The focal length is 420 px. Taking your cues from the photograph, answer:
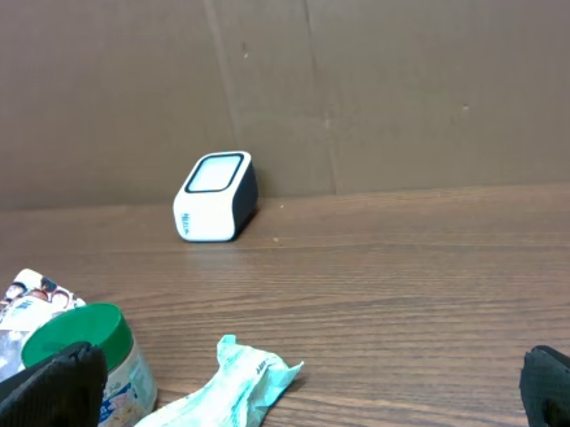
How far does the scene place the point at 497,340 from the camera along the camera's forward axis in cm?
32.1

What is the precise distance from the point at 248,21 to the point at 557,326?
1.682ft

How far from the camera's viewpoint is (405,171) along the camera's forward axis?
60.0cm

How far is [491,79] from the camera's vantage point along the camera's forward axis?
0.506 metres

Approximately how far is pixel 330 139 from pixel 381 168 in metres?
0.085

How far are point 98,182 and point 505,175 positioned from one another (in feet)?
2.290

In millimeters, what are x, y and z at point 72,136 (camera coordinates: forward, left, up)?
(783, 377, 137)

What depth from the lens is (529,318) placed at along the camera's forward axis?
13.16 inches

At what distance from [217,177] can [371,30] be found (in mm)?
282

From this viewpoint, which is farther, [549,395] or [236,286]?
[236,286]

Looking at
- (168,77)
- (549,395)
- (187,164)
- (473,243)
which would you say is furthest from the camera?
(187,164)

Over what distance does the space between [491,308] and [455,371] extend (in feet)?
0.270

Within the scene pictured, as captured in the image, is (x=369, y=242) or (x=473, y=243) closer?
(x=473, y=243)

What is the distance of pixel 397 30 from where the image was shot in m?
0.518

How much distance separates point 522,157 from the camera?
0.535 metres

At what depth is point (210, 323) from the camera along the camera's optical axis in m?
0.421

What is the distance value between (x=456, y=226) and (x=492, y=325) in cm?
17.3

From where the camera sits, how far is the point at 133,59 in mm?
665

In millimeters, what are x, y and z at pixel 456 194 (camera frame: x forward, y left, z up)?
(566, -239, 27)

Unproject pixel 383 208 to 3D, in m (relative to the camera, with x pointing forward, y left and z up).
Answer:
(0.570, -0.137, 0.007)

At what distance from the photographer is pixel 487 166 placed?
55.6cm

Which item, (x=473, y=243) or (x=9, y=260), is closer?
(x=473, y=243)

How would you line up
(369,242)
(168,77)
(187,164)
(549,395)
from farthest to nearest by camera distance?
(187,164), (168,77), (369,242), (549,395)
